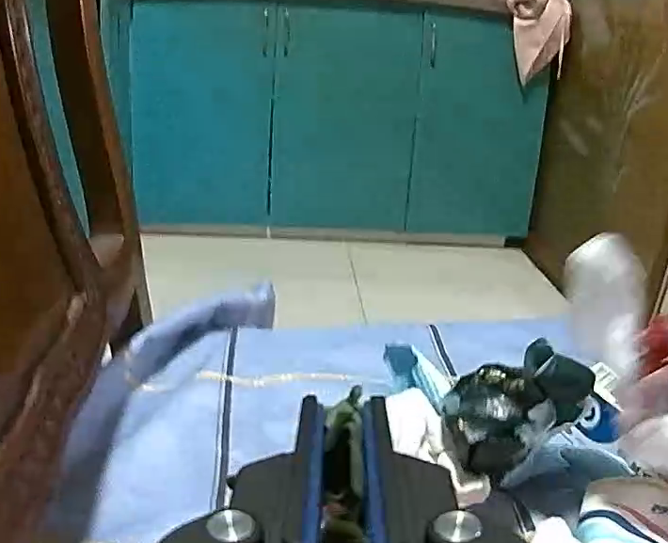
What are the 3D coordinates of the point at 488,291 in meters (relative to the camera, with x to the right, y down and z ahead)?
(0.432, 0.055, 1.581)

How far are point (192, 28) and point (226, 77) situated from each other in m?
0.177

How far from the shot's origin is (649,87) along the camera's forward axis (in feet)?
3.798

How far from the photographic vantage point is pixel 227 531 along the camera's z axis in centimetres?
7.4

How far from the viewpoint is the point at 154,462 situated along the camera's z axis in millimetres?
319

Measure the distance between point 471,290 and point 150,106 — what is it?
1.066 metres

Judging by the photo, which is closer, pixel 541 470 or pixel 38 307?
pixel 38 307

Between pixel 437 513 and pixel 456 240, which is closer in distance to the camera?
pixel 437 513

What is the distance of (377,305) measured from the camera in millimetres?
1458

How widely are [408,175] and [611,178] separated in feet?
2.047

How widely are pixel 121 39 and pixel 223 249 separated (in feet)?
2.236

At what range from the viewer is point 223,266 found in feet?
5.266

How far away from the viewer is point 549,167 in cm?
171.1

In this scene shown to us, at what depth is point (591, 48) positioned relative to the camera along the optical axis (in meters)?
1.435

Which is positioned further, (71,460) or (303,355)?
(303,355)

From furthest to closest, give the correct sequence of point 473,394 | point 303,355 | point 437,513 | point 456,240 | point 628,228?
1. point 456,240
2. point 628,228
3. point 303,355
4. point 473,394
5. point 437,513

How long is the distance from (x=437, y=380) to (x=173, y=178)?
1.504 meters

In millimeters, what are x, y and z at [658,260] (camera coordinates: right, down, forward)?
(719, -26, 1143)

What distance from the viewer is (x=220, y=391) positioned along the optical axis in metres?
0.387

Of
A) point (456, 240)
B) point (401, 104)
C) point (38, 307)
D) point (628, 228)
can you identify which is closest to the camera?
point (38, 307)

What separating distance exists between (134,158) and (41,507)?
5.221 ft

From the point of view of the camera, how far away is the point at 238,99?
1610 millimetres

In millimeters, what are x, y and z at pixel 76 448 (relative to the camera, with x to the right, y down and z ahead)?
(-154, 105, 311)
